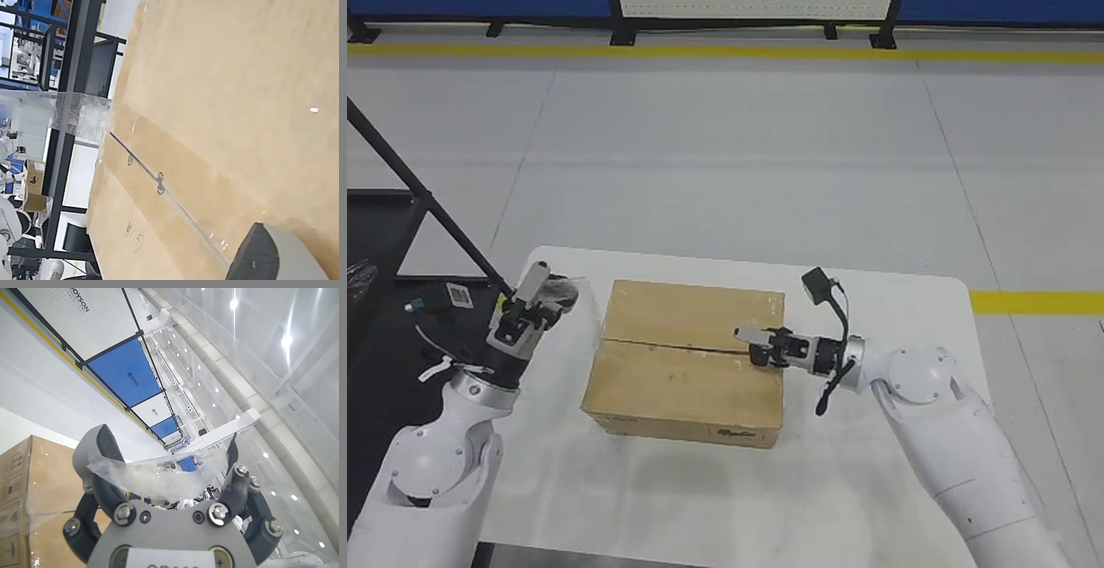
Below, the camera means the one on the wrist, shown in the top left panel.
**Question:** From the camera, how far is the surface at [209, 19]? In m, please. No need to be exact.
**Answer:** 0.18

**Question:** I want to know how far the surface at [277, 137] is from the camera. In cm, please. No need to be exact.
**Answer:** 12

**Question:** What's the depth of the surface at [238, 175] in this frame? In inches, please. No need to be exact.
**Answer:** 5

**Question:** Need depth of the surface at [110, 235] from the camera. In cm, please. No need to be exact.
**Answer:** 26

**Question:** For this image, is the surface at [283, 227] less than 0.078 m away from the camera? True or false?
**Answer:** false

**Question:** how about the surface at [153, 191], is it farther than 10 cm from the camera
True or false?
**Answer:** true

